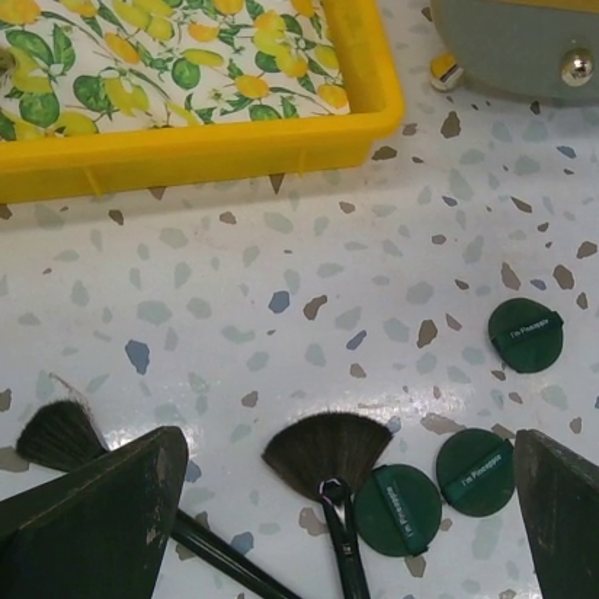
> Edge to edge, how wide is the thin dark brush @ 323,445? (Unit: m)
0.054
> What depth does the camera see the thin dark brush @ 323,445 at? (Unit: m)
0.323
